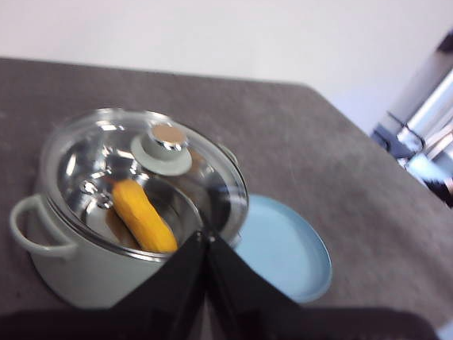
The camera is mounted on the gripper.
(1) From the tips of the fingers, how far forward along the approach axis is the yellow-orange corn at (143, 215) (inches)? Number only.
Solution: 10.2
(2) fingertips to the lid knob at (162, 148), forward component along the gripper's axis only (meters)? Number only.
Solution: 0.237
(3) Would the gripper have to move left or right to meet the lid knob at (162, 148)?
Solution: left
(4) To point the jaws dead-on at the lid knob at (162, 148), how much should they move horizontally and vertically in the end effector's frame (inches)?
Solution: left: 1.7, then down: 1.6
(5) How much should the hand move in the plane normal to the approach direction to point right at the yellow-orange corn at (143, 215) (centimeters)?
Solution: left: 7.2, then down: 12.9
